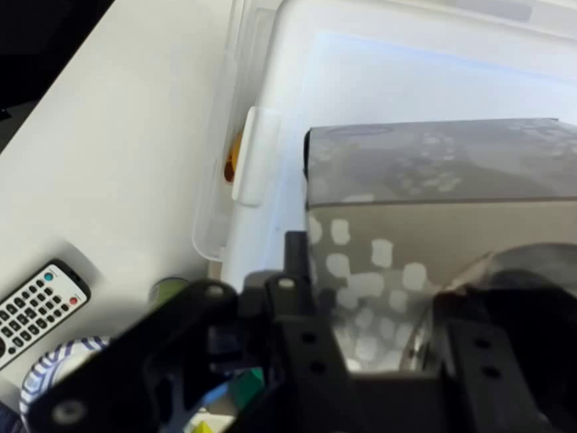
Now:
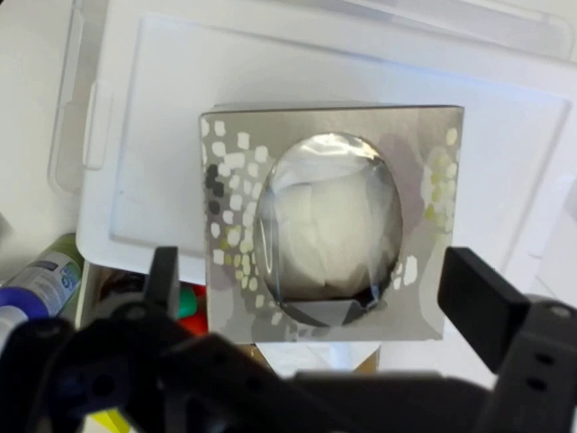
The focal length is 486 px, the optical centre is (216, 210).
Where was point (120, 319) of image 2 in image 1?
on the gripper
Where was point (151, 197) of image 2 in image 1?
hidden
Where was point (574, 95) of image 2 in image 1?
out of view
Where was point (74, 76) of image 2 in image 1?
[172, 112]
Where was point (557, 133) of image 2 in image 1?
out of view
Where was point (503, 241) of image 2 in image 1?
out of view
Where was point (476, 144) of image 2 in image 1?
out of view
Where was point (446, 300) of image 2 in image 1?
on the gripper
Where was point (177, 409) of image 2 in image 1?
on the gripper
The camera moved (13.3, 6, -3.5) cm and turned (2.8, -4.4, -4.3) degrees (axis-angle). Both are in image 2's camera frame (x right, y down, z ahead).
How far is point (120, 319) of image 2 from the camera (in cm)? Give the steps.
Match in image 1: it moves with the camera, so can't triangulate
Depth ~ 11.2 cm
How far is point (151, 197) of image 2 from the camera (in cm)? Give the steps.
Match in image 1: hidden, so can't triangulate
Depth ~ 32.7 cm
